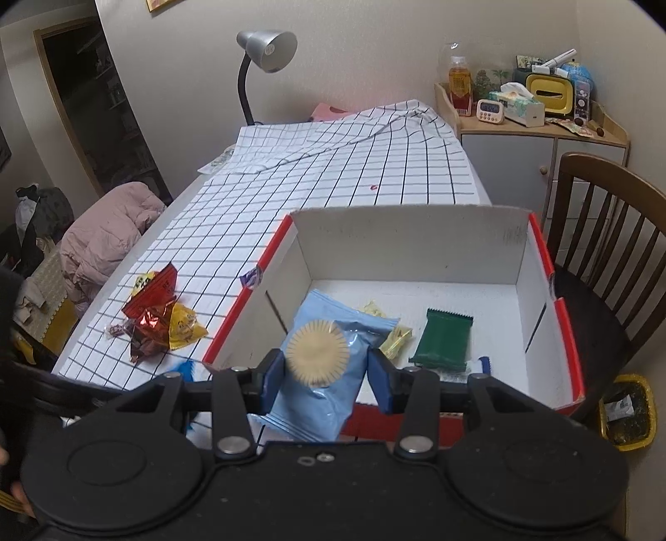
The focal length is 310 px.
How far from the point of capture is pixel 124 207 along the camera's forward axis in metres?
1.064

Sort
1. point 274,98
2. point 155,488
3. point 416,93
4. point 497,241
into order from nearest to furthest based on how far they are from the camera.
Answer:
point 155,488 → point 497,241 → point 416,93 → point 274,98

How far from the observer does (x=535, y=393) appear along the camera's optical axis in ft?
0.727

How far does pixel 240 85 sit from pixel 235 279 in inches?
29.24

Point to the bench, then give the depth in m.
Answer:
[333,175], 0.667 m

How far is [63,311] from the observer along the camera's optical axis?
144.7 cm

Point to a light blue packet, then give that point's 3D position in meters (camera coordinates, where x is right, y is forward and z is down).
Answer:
(329, 375), at (0.001, 0.129, 0.039)

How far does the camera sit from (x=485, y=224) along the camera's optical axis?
0.298 metres

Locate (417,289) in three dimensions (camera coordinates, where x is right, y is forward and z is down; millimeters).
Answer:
(112, 374, 6)

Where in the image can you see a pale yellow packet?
(396,333)

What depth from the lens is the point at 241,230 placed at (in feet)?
1.905

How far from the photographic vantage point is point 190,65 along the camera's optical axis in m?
0.913

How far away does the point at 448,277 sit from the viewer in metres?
0.362

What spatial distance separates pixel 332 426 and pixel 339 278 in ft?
0.976

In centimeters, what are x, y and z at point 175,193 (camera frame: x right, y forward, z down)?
(-76.2, 137.8, -45.7)

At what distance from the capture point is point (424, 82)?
868 mm

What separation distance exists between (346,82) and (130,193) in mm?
972

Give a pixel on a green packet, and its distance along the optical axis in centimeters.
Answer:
(443, 341), 28.9 centimeters

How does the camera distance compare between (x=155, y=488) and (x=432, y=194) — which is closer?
(x=155, y=488)

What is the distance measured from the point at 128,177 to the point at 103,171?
0.343m

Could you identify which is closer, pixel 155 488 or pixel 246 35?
pixel 155 488

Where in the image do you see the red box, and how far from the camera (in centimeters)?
[416, 250], 35.0 centimeters
